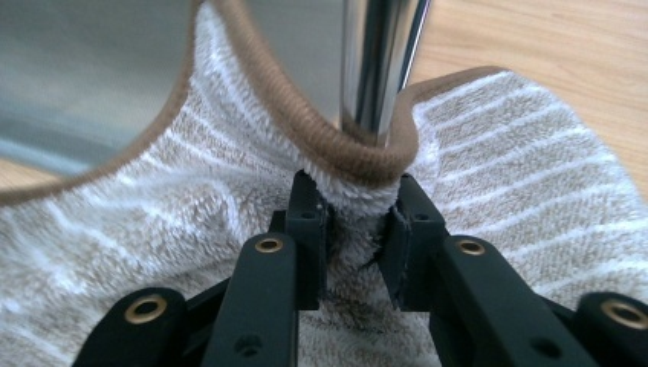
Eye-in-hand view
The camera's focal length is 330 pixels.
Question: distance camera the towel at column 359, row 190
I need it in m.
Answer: Somewhere near 0.091 m.

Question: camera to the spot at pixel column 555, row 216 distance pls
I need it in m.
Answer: Estimated at 0.124 m.

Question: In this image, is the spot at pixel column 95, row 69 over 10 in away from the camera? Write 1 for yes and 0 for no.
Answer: 0

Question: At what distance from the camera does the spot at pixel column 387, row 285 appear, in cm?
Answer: 8.9 cm from the camera.

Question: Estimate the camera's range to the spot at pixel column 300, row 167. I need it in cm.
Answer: Somewhere near 10.7 cm.

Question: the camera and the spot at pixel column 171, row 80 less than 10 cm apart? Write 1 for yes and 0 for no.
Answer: 0

